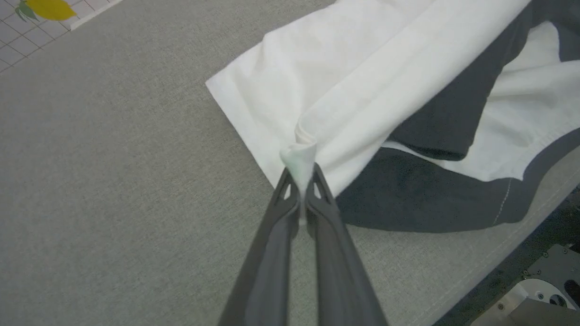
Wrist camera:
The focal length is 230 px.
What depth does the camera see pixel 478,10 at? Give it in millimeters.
Approx. 166mm

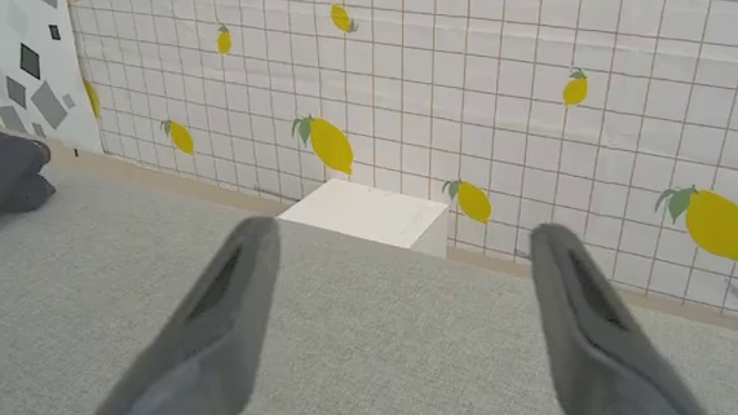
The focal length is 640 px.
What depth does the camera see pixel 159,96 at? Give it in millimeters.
Approx. 1237mm

